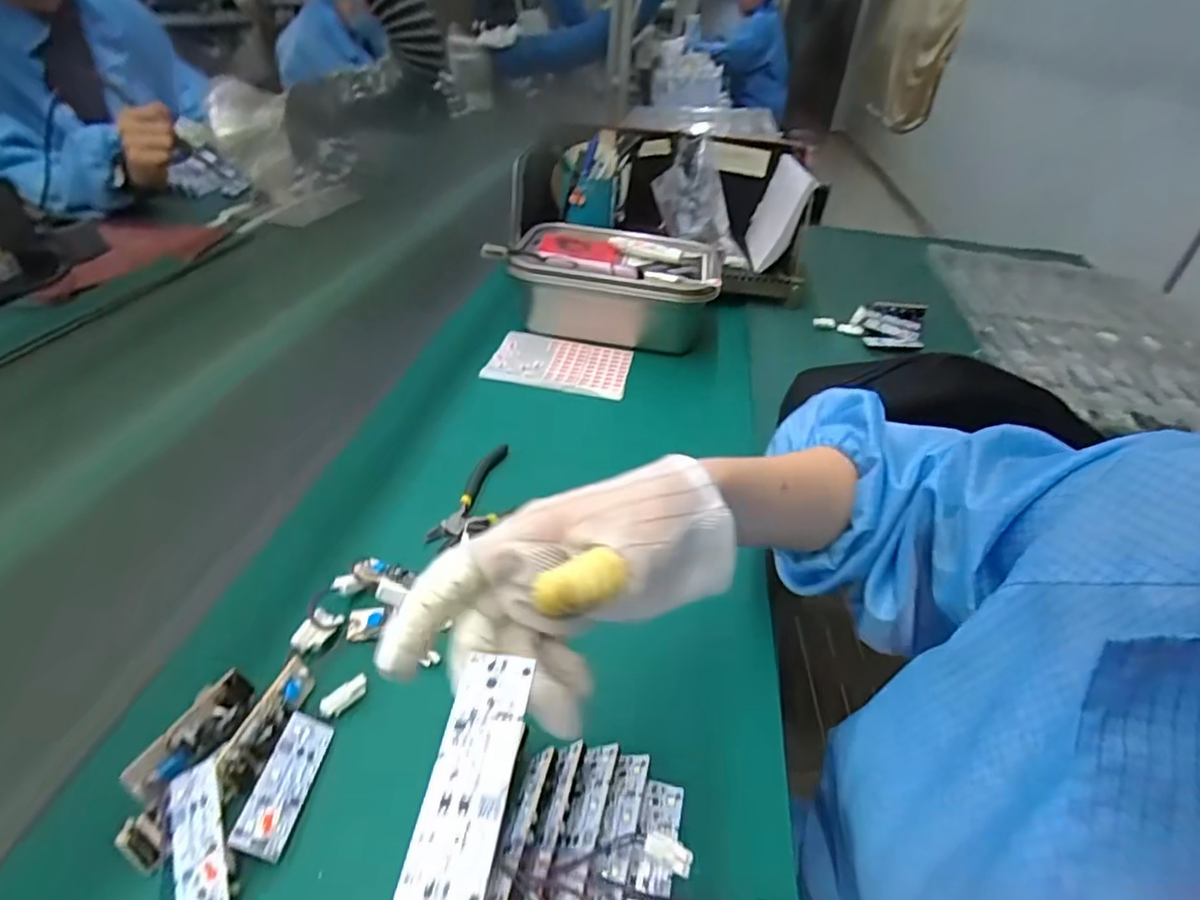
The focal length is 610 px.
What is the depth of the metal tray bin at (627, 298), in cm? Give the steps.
Edge pixels: (507, 260), (721, 291)
Actual size ≈ 26.5 cm
Size in the image = √((721 − 507)² + (291 − 260)²) = 216 px
Distance = focal length × actual size ÷ size in the image = 610 × 26.5 ÷ 216 = 74.8 cm
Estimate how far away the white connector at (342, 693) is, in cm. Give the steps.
Edge pixels: (318, 715), (367, 681)
Actual size ≈ 3.4 cm
Size in the image = √((367 − 318)² + (715 − 681)²) = 60 px
Distance = focal length × actual size ÷ size in the image = 610 × 3.4 ÷ 60 = 34.6 cm
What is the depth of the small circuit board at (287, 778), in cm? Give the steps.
Edge pixels: (318, 719), (249, 856)
Actual size ≈ 7.8 cm
Size in the image = √((318 − 249)² + (856 − 719)²) = 153 px
Distance = focal length × actual size ÷ size in the image = 610 × 7.8 ÷ 153 = 31.1 cm
